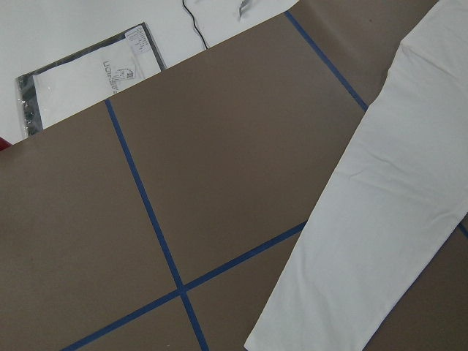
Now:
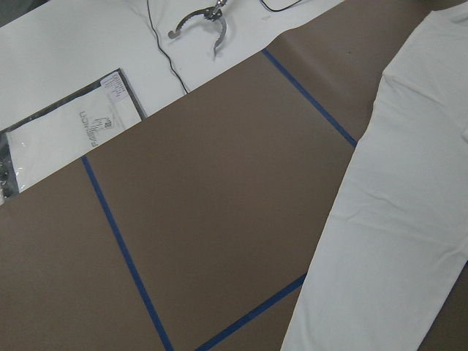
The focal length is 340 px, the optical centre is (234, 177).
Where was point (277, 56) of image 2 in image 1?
[299, 19]
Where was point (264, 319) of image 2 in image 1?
[263, 258]
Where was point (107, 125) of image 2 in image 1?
[129, 76]
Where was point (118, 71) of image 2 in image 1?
[143, 25]
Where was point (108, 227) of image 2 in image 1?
[126, 165]
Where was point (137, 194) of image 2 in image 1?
[155, 139]
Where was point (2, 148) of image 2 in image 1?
[28, 89]
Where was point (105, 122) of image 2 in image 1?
[127, 73]
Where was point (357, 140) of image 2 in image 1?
[369, 105]
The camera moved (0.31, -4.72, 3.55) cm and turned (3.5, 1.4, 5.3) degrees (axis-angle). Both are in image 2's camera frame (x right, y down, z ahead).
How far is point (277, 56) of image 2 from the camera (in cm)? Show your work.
In image 1: (299, 19)
Lens distortion: small
Without the rotation = (299, 19) rotated by (-3.5, -1.4, -5.3) degrees = (275, 39)
Shift in y = 39 - 56 = -17 px
Pixels from centre = 39 - 177 = -138 px
Depth = (focal length × move down - pixels from centre × move ahead) / shift = (340 × (-4.72) - (-138) × 3.55) / (-17) = (-1604.8 - (-489.9)) / (-17) = -1114.9 / (-17) = 65.6 cm
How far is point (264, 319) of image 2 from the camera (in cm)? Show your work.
In image 1: (263, 258)
Lens distortion: small
Without the rotation = (263, 258) rotated by (-3.5, -1.4, -5.3) degrees = (263, 277)
Shift in y = 277 - 319 = -42 px
Pixels from centre = 277 - 177 = 100 px
Depth = (focal length × move down - pixels from centre × move ahead) / shift = (340 × (-4.72) - 100 × 3.55) / (-42) = (-1604.8 - 355) / (-42) = -1959.8 / (-42) = 46.7 cm
